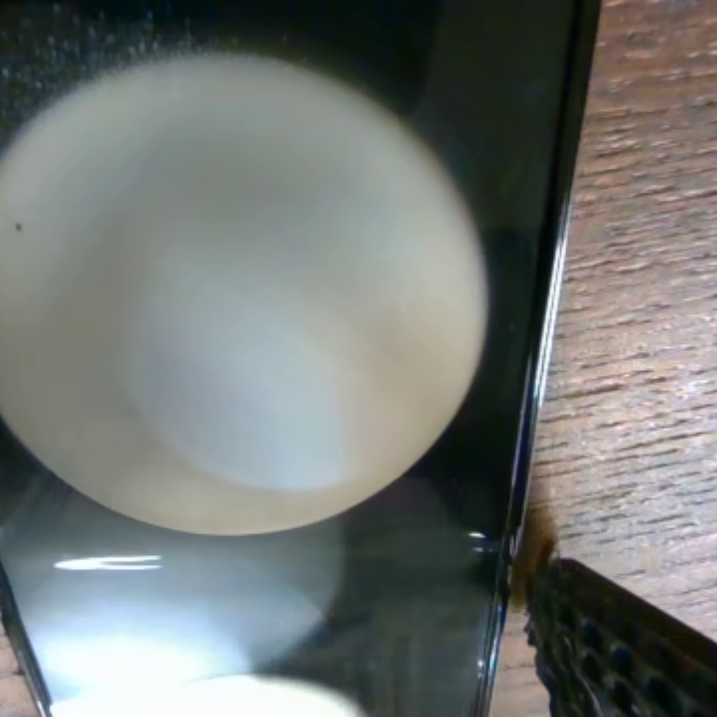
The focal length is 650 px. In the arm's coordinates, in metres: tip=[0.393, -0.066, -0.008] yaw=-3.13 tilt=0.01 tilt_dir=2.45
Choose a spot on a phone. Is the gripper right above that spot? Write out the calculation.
Phone: pixel (347, 606)
Spot straight below the gripper: (265, 588)
Offset right in the image ~ 0.013 m
Offset up in the image ~ -0.002 m
Image right, in the arm's axes = (cos(yaw), sin(yaw)) = (cos(-3.13), sin(-3.13)) = (-1.000, -0.012)
Image up, in the arm's axes = (-sin(yaw), cos(yaw)) = (0.012, -1.000)
Move = offset right * image right + offset up * image up = 0.013 * (-1.000, -0.012) + (-0.002) * (0.012, -1.000) = (-0.013, 0.002) m
Target = tip + move = (0.393, -0.066) + (-0.013, 0.002) = (0.380, -0.064) m
Length of the move = sqrt((-0.013)**2 + 0.002**2) = 0.013 m
Lined up (within 0.02 m)? 0.013 < 0.02, so yes
